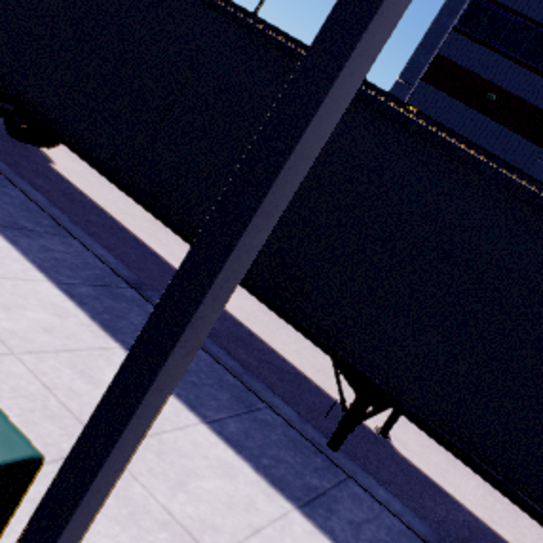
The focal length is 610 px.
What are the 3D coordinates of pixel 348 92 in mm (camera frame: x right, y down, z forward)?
(306, -693, 2333)

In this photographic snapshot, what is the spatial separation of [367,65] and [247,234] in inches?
31.5

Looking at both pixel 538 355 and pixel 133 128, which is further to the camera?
pixel 133 128

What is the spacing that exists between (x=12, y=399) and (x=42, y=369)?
0.59 metres

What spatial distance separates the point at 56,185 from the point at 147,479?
7871 mm

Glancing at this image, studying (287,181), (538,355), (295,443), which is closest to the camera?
(287,181)

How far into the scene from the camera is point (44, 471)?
179 inches

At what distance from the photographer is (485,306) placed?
19.9ft

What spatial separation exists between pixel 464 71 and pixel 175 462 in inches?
1048

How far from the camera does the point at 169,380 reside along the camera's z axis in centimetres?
263

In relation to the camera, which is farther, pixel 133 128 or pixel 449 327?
pixel 133 128

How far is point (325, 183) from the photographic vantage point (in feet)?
23.3

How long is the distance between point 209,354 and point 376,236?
8.45 ft

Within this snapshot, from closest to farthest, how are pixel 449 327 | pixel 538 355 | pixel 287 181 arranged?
pixel 287 181 → pixel 538 355 → pixel 449 327

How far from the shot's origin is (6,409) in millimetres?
4971

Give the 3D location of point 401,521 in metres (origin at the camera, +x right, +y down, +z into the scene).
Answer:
(1.41, 2.67, 6.34)

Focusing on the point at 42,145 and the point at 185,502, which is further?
the point at 42,145

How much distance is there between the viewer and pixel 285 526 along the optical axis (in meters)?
5.29

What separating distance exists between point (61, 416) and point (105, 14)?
20.0 ft

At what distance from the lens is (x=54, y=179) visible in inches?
469

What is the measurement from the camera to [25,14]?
977 cm

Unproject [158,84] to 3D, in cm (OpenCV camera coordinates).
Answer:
(-142, -247, 843)

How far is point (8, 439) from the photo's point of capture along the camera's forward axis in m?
3.07
